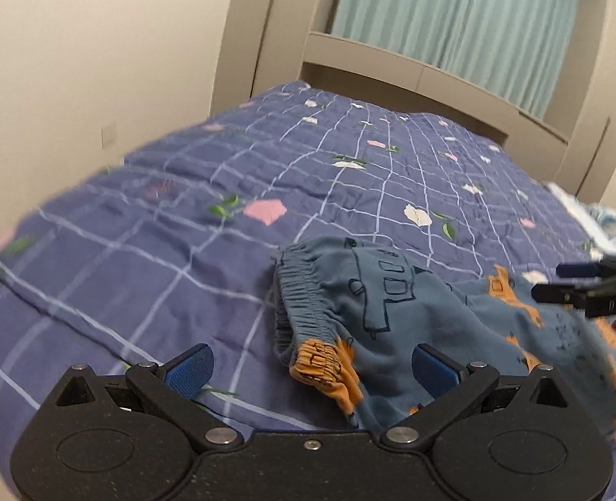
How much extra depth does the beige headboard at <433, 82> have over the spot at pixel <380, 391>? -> roughly 140.8 centimeters
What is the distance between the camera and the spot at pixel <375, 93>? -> roughly 179.5 centimeters
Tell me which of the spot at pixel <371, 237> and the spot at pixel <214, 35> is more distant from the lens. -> the spot at pixel <214, 35>
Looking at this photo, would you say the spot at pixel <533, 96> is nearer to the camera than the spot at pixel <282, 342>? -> no
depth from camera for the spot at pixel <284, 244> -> roughly 26.8 centimeters
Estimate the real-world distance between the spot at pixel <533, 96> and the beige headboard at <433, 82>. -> roughly 105.3 centimeters
